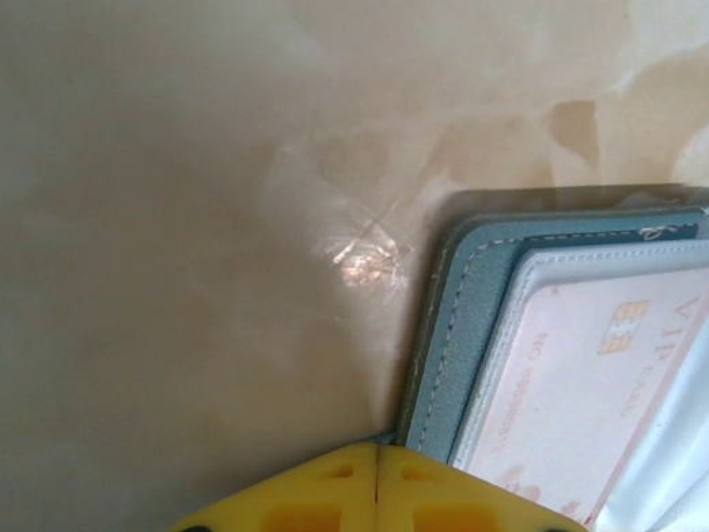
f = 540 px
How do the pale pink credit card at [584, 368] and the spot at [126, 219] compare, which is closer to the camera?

I'd say the spot at [126, 219].

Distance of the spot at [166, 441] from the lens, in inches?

Looks like 2.8 inches.

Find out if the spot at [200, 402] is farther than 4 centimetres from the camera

Yes.

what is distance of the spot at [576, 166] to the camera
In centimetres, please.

8.3 centimetres or so.

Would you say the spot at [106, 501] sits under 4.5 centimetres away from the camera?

No.

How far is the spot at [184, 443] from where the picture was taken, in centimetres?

Estimated at 7.4 centimetres.

